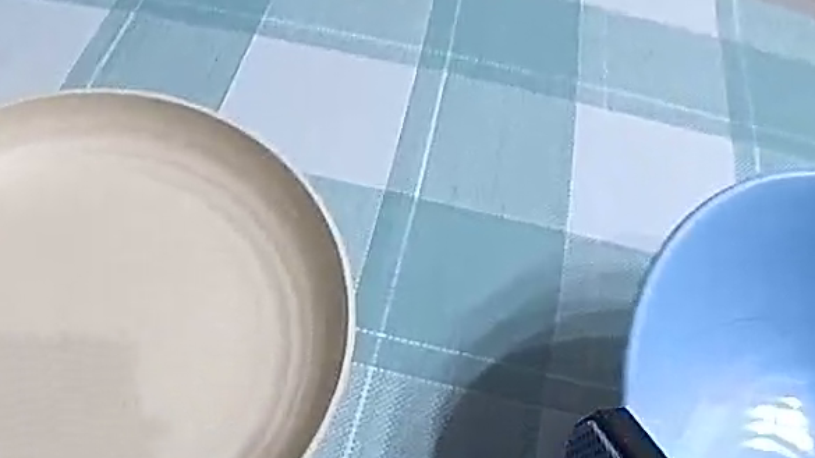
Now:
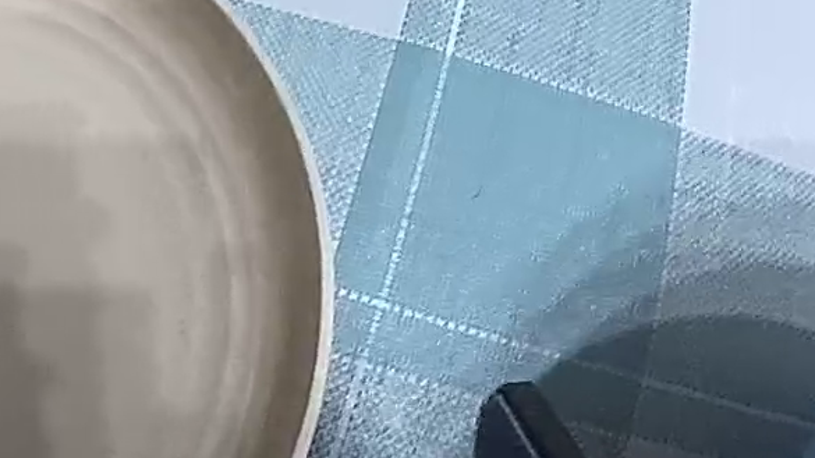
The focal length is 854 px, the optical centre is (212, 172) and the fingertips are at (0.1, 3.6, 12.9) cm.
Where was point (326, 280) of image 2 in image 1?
[350, 324]
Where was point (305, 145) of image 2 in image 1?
[340, 247]
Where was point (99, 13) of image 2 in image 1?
[204, 171]
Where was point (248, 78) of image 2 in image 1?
[305, 208]
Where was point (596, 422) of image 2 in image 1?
[520, 399]
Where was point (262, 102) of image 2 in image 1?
[313, 222]
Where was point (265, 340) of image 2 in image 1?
[312, 350]
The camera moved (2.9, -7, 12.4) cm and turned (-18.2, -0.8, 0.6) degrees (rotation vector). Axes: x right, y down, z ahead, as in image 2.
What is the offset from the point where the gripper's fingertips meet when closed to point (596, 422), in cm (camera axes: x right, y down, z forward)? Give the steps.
Match in image 1: (520, 399)
Lens distortion: large, but it has little effect on this depth
Corrected for the turn = (520, 399) rotated by (18.2, 0.8, -0.6) degrees = (525, 120)
Parallax in y = 120 - 422 = -302 px
Pixels from centre = 120 - 172 = -52 px
Depth = (focal length * move down - pixels from centre * move ahead) / parallax = (854 * (-7) - (-52) * 12.4) / (-302) = (-5978 - (-644.8)) / (-302) = -5333.2 / (-302) = 17.7 cm
Right of the camera ≈ 8.9 cm
Down from the camera ≈ 5.8 cm
From the fingertips = (right, down, depth) - fingertips = (8.9, 5.8, 17.7) - (0.1, 3.6, 12.9) = (8.8, 2.2, 4.8) cm
Is that point where the fingertips would close? no
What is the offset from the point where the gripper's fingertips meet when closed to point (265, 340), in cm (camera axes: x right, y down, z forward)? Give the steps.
Match in image 1: (312, 350)
Lens distortion: small
Corrected for the turn = (312, 350) rotated by (18.2, 0.8, -0.6) degrees = (323, 75)
Parallax in y = 75 - 340 = -265 px
Pixels from centre = 75 - 172 = -97 px
Depth = (focal length * move down - pixels from centre * move ahead) / parallax = (854 * (-7) - (-97) * 12.4) / (-265) = (-5978 - (-1202.8)) / (-265) = -4775.2 / (-265) = 18.0 cm
Right of the camera = (x - centre x) * depth / focal length = (265 - 212) * 18.0 / 854 = 1.1 cm
Down from the camera = (y - centre y) * depth / focal length = (340 - 172) * 18.0 / 854 = 3.5 cm
From the fingertips = (right, down, depth) - fingertips = (1.1, 3.5, 18.0) - (0.1, 3.6, 12.9) = (1.0, -0.1, 5.1) cm
Is that point where the fingertips would close? no
